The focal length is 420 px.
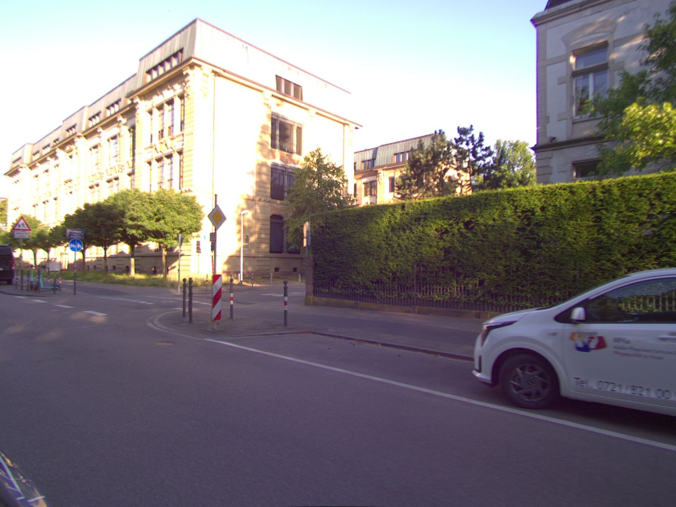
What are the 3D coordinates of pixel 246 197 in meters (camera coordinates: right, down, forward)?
(-7.89, -4.69, 36.38)

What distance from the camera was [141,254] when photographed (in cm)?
3810

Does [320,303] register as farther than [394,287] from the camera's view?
Yes

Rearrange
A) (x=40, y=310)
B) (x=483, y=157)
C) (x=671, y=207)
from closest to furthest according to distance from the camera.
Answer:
(x=671, y=207) → (x=40, y=310) → (x=483, y=157)

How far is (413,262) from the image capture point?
12327 millimetres

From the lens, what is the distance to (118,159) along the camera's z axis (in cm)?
4515

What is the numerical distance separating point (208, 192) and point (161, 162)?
21.1 feet

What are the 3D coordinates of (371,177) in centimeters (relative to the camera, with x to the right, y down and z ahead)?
(553, -1220, 6943)

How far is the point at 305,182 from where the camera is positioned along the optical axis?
35993 millimetres

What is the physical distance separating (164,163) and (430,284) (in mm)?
30201

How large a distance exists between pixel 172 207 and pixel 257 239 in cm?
1302

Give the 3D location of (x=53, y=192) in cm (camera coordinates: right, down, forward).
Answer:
(-4040, -834, 5973)

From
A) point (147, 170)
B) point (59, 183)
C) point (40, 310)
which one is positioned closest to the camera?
point (40, 310)

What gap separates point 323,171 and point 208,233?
1177cm

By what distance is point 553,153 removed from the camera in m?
15.3

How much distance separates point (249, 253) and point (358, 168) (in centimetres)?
3830

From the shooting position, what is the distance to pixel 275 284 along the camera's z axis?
27.1m

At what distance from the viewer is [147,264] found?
37163 mm

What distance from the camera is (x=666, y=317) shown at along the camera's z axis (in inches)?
143

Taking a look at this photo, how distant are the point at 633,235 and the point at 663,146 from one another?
212cm

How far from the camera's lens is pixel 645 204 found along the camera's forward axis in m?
8.89

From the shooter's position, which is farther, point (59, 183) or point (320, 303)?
point (59, 183)
